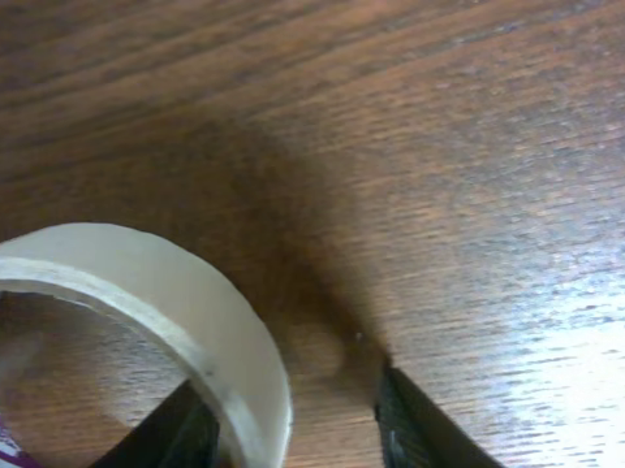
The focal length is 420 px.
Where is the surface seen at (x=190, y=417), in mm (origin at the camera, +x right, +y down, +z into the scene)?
(-21, 31, 71)

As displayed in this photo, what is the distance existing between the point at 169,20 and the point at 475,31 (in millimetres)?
59

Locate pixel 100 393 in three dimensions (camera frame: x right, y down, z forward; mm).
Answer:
(-56, 42, 110)

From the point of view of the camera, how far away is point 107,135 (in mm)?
91

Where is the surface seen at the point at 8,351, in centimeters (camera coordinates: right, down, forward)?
(-8.1, 3.1, 10.9)

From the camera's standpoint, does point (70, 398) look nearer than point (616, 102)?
No

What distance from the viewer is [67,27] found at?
0.281ft

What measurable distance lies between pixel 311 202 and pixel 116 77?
0.049 m

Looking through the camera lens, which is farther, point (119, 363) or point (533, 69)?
point (119, 363)

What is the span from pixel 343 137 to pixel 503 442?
81 mm

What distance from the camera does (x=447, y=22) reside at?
79mm

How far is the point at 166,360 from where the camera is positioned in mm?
105

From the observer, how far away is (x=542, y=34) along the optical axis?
0.077m

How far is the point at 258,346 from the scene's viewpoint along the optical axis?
9.0cm

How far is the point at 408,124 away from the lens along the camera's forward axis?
0.084m

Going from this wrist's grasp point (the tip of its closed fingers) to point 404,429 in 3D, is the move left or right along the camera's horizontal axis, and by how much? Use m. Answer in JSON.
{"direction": "right", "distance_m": 0.019}

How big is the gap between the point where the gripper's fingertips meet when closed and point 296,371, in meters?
0.007

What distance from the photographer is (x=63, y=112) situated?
9.0 cm

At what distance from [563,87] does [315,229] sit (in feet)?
0.179

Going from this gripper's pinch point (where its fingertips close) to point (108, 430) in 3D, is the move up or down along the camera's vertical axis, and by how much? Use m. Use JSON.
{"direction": "down", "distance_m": 0.019}

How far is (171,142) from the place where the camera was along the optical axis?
0.294ft

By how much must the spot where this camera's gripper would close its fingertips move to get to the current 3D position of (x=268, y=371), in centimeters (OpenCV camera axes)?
(-0.6, -0.5, -0.4)

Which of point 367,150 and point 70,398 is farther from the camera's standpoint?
point 70,398

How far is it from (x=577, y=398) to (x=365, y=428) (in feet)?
0.159

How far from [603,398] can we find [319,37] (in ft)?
0.324
